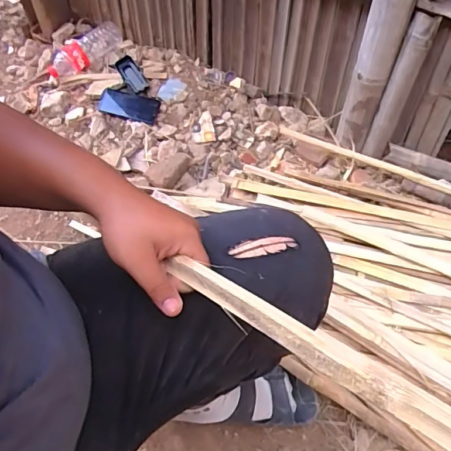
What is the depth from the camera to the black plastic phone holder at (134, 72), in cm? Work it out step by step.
Edges: (121, 57), (143, 92)
True size parallel to the image plane ≈ 11.1 cm
Size in the image = sqrt((143 - 121)^2 + (92 - 57)^2) = 41 px
Focal length ≈ 440 px
Depth = focal length * true size / size in the image = 440 * 11.1 / 41 = 119.1 cm
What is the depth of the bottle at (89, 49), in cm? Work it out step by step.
Edges: (49, 74), (117, 26)
True size parallel to the image plane ≈ 24.0 cm
Size in the image = sqrt((117 - 49)^2 + (74 - 26)^2) = 83 px
Depth = focal length * true size / size in the image = 440 * 24.0 / 83 = 127.2 cm
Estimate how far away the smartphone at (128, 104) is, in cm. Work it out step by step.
Edges: (100, 98), (158, 113)
True size parallel to the image plane ≈ 15.7 cm
Size in the image = sqrt((158 - 100)^2 + (113 - 98)^2) = 60 px
Depth = focal length * true size / size in the image = 440 * 15.7 / 60 = 115.1 cm
